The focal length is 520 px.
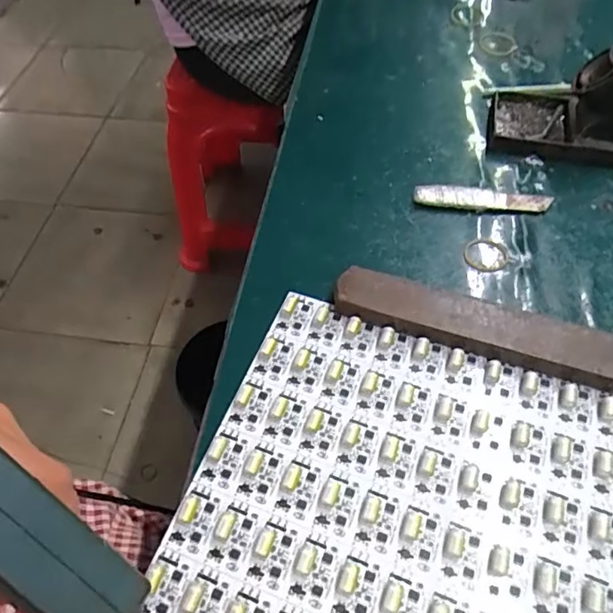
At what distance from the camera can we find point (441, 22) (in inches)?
21.31

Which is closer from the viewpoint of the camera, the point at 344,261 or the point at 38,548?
the point at 38,548

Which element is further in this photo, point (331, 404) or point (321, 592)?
point (331, 404)

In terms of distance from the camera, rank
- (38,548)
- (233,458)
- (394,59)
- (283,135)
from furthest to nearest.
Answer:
(394,59), (283,135), (233,458), (38,548)

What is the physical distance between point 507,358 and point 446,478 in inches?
3.39

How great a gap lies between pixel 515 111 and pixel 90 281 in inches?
47.06

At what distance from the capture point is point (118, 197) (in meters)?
1.463

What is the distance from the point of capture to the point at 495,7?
0.547 meters

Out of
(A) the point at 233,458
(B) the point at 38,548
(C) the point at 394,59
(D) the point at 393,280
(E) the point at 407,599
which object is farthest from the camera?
(C) the point at 394,59

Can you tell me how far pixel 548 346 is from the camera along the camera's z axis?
0.314m

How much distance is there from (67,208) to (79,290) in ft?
0.967

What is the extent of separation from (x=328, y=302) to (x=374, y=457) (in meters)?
0.109

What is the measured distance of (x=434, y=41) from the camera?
20.61 inches

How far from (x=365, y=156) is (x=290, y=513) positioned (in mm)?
281

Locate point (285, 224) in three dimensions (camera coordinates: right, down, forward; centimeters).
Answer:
(-1.6, -6.3, 39.6)

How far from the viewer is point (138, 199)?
1431 millimetres

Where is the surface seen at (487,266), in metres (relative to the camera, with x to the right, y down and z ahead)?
(0.129, -0.029, 0.372)

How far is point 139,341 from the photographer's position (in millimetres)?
1204

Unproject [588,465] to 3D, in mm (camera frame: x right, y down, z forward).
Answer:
(156, 88, 288)

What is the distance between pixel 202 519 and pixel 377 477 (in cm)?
9.7

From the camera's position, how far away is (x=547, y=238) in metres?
0.384

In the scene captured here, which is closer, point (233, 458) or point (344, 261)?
point (233, 458)

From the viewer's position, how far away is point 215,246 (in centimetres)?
115.6
